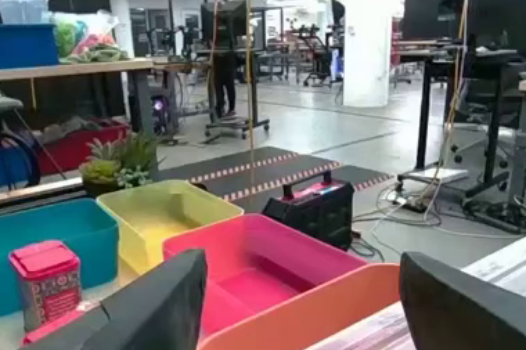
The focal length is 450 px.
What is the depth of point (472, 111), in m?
3.634
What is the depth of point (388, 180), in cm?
378.0
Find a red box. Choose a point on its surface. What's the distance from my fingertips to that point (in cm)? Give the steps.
Where the fingertips would meet: pixel (305, 267), depth ~ 10.9 cm
Red box: pixel (44, 263), depth ~ 38.4 cm
Forward = object depth - fingertip depth = 38.4 - 10.9 = 27.5 cm
Right of the fingertips ~ -19.5 cm
Down from the fingertips ~ 4.3 cm
Straight-line distance = sqrt(forward**2 + right**2 + down**2) = sqrt(27.5**2 + (-19.5)**2 + 4.3**2) = 34.0 cm
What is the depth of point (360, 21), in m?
5.788
